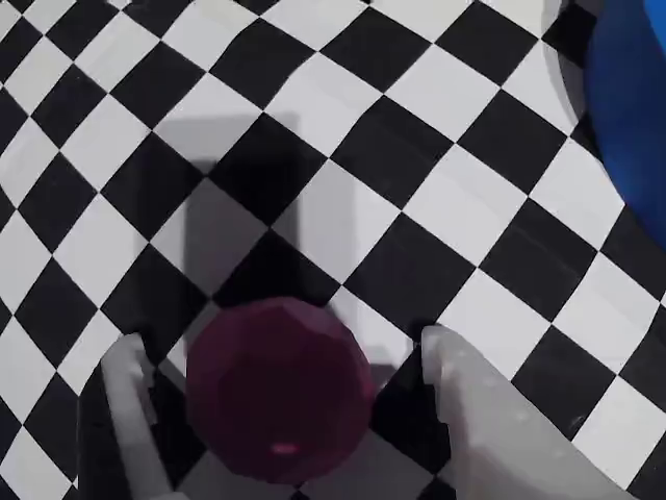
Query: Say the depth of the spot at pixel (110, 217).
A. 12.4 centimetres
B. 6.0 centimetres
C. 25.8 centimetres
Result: A
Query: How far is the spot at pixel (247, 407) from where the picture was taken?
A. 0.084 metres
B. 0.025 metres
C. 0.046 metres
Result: A
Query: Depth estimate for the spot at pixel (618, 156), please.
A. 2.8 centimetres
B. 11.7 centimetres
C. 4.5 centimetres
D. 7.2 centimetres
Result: B
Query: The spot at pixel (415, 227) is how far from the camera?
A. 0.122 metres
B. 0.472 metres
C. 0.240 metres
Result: A
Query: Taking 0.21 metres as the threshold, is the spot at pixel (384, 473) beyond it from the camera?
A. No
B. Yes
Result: A
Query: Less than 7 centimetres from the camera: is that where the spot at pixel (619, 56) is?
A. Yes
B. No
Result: B
